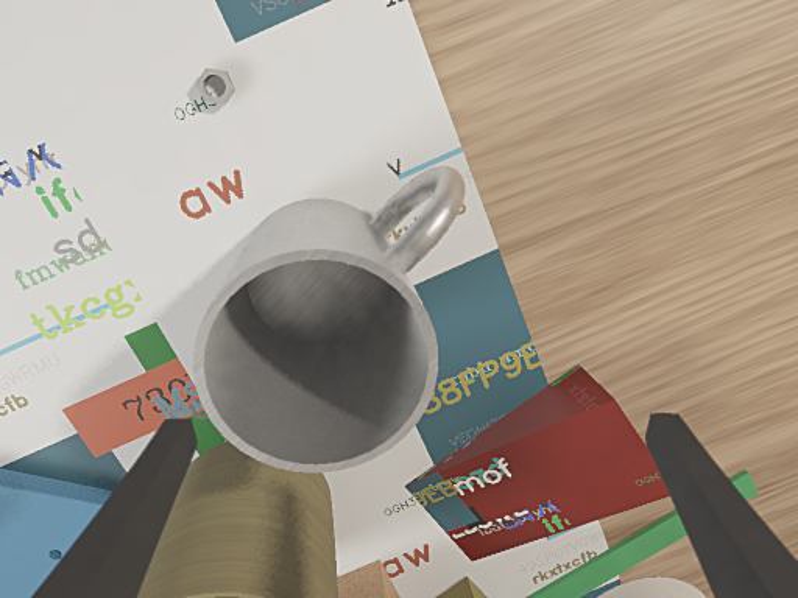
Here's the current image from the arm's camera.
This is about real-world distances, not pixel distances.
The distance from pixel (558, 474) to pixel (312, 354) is 5.3 inches.
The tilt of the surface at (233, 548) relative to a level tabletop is 89 degrees.
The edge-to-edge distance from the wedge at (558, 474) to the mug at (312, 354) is 3.2 inches.
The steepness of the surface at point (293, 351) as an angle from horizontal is 90 degrees.
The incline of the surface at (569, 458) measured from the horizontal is 19 degrees.
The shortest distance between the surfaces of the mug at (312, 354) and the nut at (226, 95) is 1.9 inches.
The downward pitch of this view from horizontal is 71 degrees.
